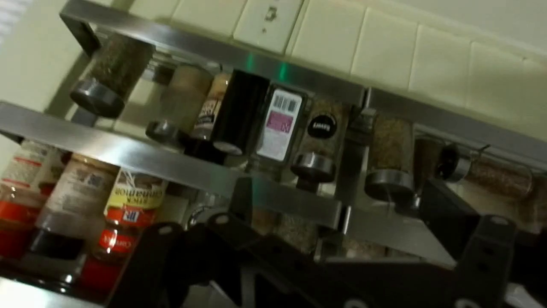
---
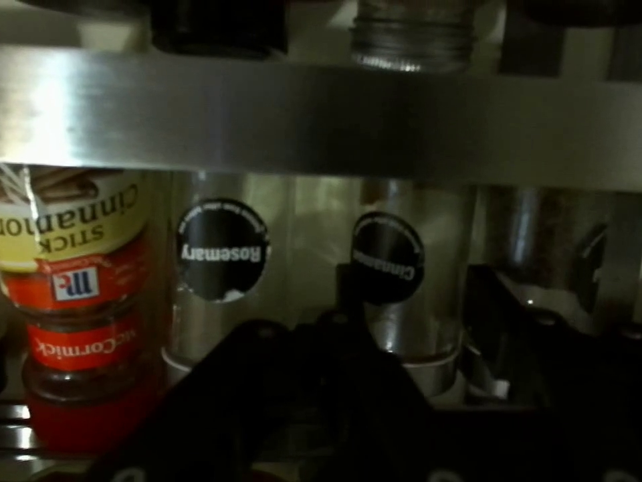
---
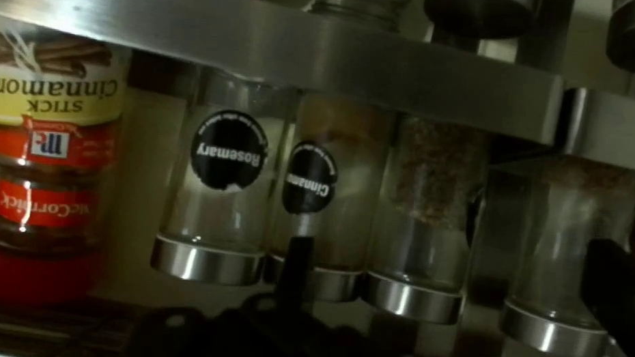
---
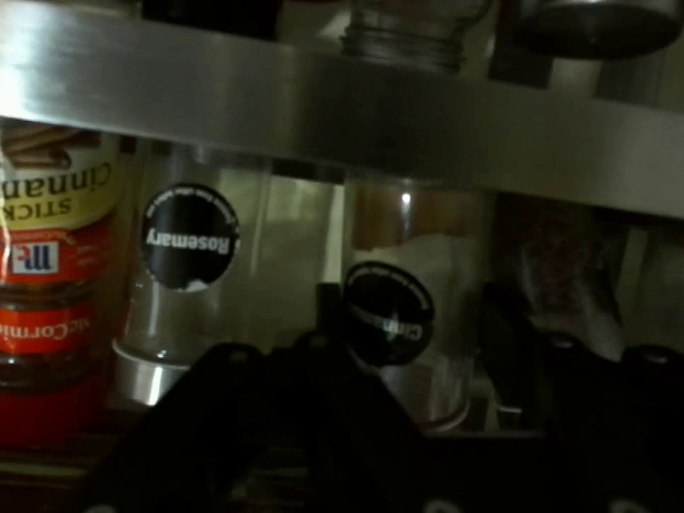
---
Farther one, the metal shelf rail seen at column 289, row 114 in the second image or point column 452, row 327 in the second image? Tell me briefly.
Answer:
I'd go with point column 452, row 327 in the second image.
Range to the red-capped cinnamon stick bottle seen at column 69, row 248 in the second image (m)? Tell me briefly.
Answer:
About 0.136 meters.
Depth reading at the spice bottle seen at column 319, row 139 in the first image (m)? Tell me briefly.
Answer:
0.303 meters from the camera.
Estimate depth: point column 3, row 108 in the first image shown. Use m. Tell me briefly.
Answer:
Maybe 0.261 meters.
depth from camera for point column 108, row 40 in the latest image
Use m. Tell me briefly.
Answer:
0.109 meters or so.
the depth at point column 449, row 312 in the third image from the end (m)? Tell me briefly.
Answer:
Maybe 0.170 meters.
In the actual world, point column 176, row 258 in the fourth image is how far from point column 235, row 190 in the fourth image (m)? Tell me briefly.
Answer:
That's roughly 0.026 meters.
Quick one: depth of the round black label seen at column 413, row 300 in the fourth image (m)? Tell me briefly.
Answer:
Its depth is about 0.145 meters.
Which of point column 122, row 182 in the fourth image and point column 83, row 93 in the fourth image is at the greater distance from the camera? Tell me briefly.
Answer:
Point column 122, row 182 in the fourth image lies farther out.
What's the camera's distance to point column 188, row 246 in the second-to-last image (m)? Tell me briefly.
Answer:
It's about 0.191 meters away.
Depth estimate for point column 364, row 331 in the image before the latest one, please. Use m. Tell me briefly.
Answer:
Estimated at 0.245 meters.
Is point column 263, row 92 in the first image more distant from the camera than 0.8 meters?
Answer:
no
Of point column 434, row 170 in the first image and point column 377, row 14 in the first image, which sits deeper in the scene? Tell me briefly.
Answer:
Point column 377, row 14 in the first image is further.
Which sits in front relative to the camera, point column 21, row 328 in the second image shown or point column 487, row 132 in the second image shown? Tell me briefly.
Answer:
Point column 487, row 132 in the second image shown is closer to the camera.
